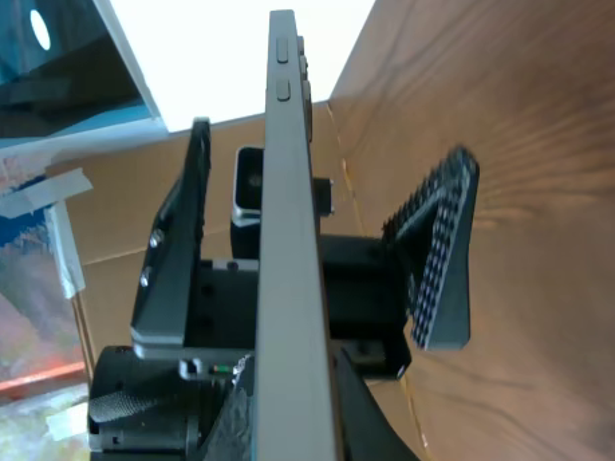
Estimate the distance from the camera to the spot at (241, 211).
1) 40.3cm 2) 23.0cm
2
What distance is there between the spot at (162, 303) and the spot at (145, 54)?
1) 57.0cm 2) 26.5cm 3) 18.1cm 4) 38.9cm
1
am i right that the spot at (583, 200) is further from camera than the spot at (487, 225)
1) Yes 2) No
2
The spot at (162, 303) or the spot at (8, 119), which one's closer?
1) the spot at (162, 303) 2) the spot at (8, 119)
1
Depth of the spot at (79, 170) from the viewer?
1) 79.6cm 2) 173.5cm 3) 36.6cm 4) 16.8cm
1
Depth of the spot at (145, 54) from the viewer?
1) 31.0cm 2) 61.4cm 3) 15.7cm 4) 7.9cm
2
